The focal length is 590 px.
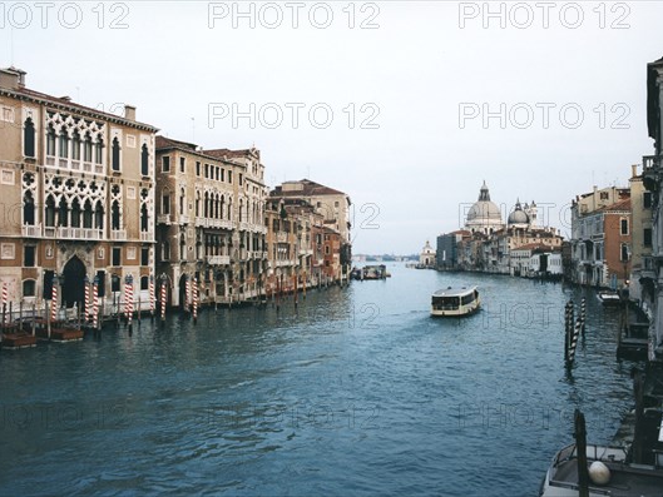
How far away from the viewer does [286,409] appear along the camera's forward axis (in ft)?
58.1

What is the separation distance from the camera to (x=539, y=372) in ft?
76.8

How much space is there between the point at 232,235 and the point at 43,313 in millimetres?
19157

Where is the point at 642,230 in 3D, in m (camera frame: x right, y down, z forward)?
(25.28, -1.43, 48.28)

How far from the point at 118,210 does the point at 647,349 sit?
2971 cm

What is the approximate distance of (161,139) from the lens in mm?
43610

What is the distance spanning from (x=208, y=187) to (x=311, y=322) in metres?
13.8

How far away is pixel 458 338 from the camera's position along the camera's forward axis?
33.0 meters

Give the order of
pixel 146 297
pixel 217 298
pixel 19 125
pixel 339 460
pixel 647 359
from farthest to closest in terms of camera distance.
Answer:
pixel 217 298 → pixel 146 297 → pixel 19 125 → pixel 647 359 → pixel 339 460

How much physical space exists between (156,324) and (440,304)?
1995 centimetres

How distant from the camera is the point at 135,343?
28286 millimetres

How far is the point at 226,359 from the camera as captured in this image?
24.9 meters

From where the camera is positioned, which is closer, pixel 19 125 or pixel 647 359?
pixel 647 359

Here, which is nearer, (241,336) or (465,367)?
(465,367)

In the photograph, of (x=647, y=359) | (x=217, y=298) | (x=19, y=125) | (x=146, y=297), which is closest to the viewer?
(x=647, y=359)

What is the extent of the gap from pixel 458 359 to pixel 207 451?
1482 centimetres

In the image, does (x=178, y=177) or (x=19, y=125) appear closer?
(x=19, y=125)

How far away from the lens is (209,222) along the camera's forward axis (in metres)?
44.8

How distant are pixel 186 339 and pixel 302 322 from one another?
34.1 ft

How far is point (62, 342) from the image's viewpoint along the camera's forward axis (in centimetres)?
2756

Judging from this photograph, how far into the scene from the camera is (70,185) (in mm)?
33358

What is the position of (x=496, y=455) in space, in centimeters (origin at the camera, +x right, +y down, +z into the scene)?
(398, 497, 1426)

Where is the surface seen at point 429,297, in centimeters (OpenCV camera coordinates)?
(1108, 555, 6726)
